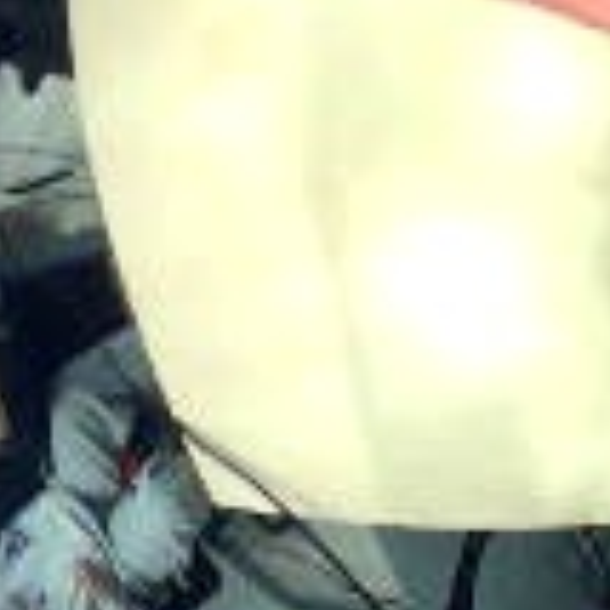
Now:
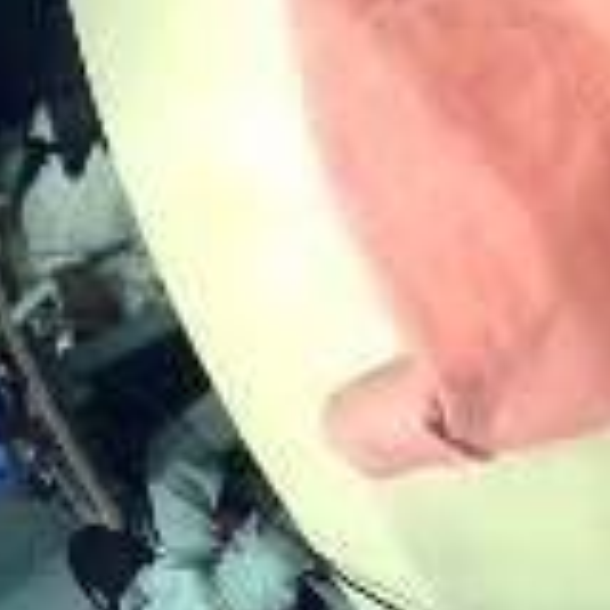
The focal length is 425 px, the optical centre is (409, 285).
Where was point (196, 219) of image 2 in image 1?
[120, 30]
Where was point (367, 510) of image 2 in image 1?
[211, 313]
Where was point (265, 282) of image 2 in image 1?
[160, 68]
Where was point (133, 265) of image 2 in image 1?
[75, 196]
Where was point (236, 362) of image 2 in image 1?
[122, 164]
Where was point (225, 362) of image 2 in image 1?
[113, 169]
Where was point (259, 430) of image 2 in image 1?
[129, 241]
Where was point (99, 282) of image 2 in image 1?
[35, 227]
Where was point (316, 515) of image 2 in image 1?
[168, 342]
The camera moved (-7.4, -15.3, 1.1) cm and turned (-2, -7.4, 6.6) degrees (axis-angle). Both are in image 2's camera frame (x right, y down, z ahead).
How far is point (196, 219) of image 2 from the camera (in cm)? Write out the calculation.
Same point in image 1: (120, 30)
Lens distortion: too large to triangulate
Depth by eye ≈ 30.1 cm
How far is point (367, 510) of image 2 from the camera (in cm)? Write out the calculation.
Same point in image 1: (211, 313)
Lens distortion: too large to triangulate
Depth by eye ≈ 31.3 cm
